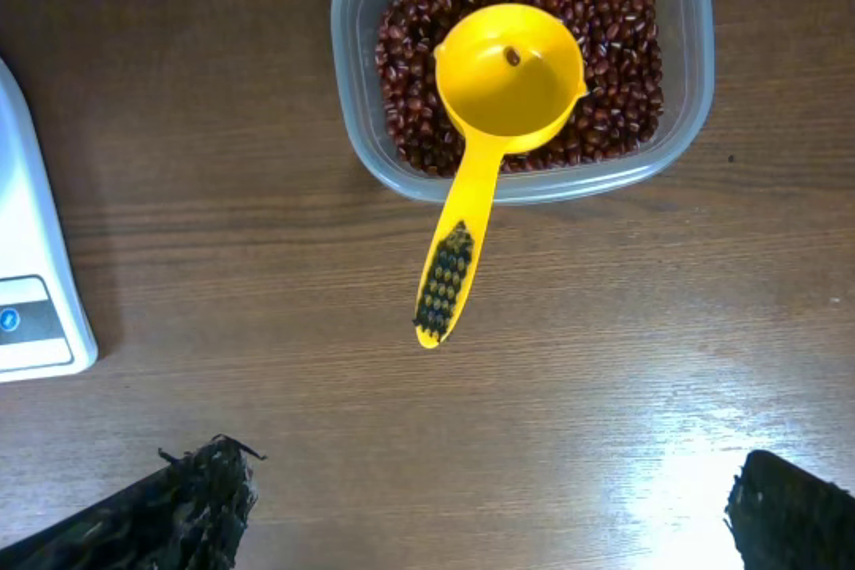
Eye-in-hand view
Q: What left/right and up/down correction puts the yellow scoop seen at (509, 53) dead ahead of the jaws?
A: 0.5 cm to the right and 7.0 cm up
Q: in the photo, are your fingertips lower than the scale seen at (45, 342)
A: Yes
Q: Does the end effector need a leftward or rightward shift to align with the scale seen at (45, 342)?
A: Left
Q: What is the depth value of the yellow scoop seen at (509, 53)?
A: 24.6 cm
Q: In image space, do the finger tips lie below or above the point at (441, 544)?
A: Above
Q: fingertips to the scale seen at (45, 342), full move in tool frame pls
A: 26.8 cm to the left, 8.5 cm down and 18.5 cm forward
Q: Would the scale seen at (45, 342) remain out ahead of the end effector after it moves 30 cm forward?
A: No
